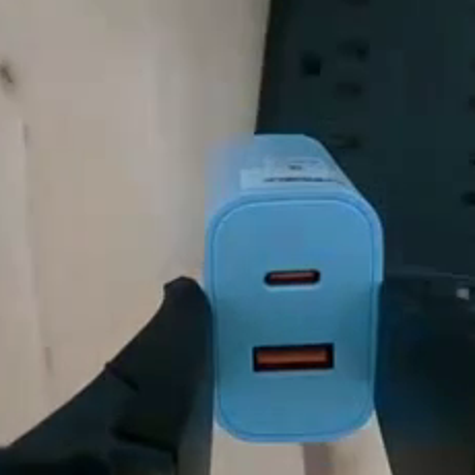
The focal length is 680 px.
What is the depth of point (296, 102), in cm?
22.3
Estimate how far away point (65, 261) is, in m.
0.238
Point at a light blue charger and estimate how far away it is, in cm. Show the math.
Pixel: (294, 255)
Endpoints: (205, 288), (378, 288)
Size in pixels = 378 - 205 = 173 px
Real size ≈ 2.6 cm
Depth = focal length * real size / size in pixels = 680 * 2.6 / 173 = 10.2 cm
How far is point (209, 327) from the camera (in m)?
0.094
